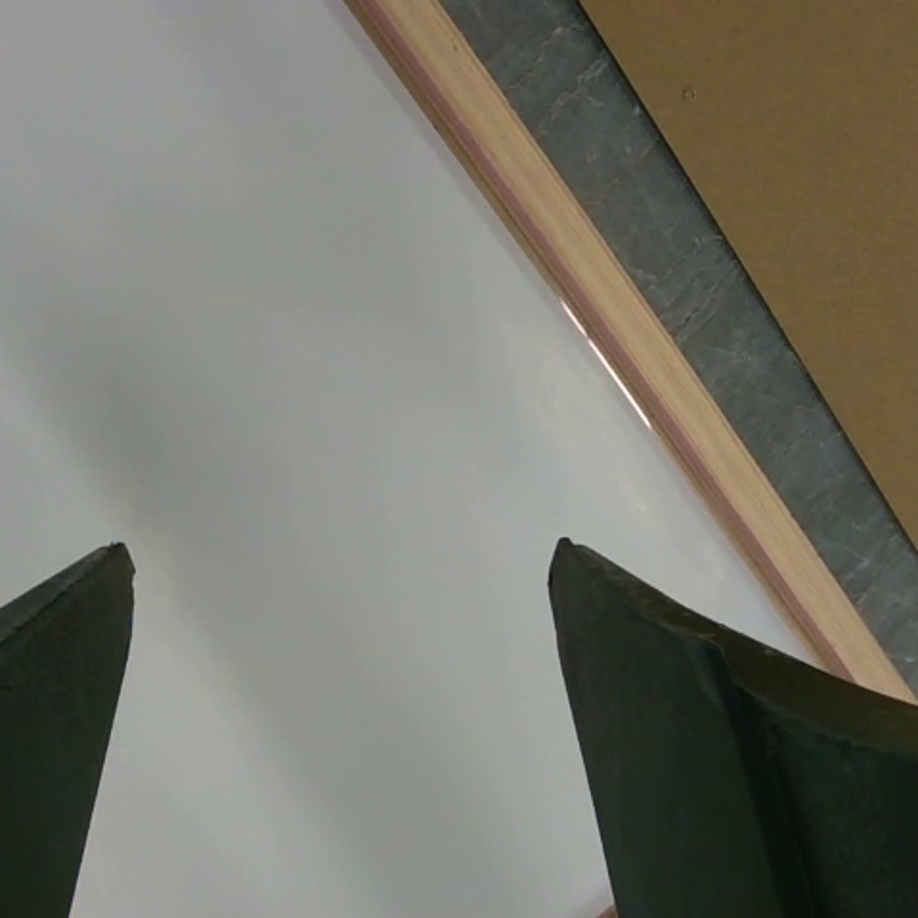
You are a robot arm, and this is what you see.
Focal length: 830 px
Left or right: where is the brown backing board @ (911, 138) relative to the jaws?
Right, that's it.

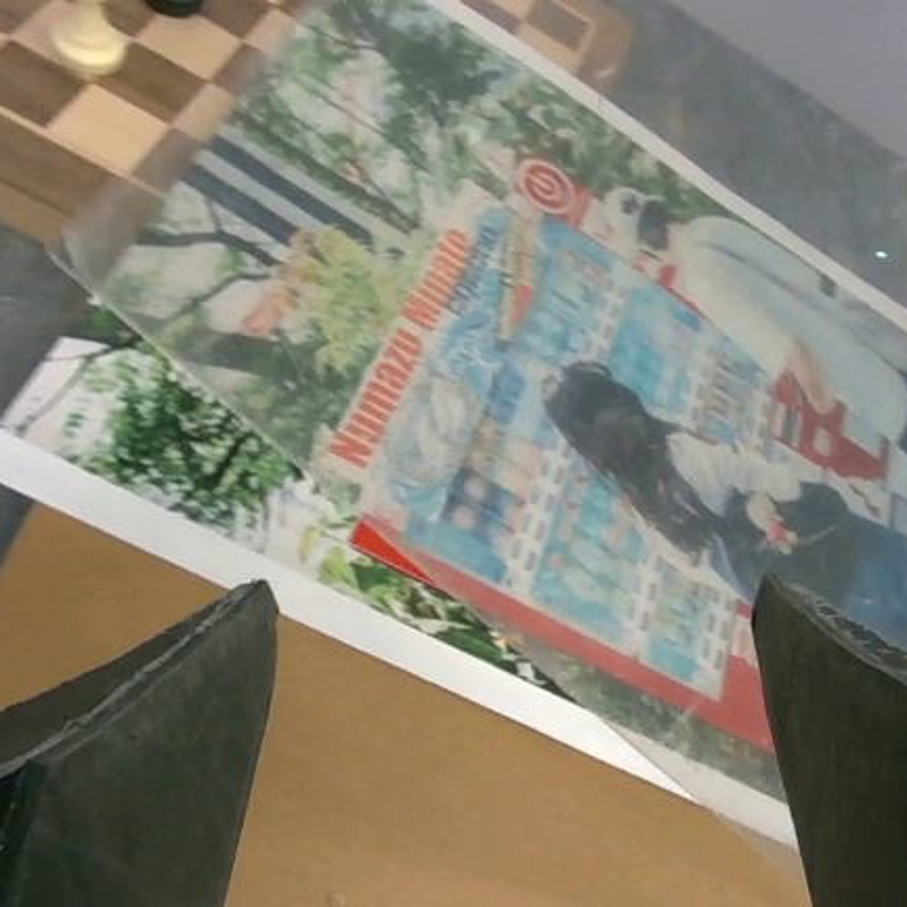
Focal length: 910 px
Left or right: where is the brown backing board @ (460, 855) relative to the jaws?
Left, that's it.

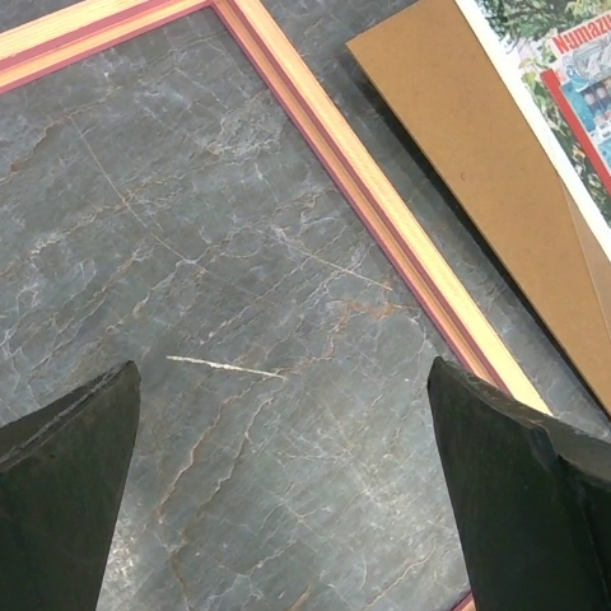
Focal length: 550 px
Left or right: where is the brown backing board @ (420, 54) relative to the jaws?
Right, that's it.

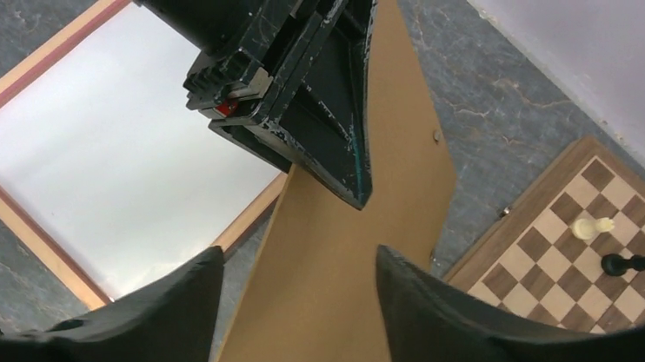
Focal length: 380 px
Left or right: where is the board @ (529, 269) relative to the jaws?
Right, that's it.

